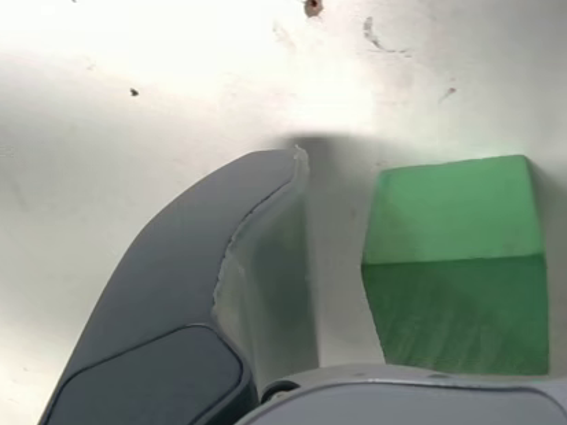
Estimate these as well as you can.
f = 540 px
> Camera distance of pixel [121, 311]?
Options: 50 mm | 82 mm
82 mm
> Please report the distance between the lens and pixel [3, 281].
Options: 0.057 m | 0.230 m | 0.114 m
0.230 m
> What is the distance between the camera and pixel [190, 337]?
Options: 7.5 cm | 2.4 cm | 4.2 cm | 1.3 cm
7.5 cm
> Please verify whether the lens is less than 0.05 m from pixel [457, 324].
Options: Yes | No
No
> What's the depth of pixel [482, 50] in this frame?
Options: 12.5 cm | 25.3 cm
12.5 cm
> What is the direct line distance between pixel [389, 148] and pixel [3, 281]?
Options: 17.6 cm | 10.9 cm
17.6 cm
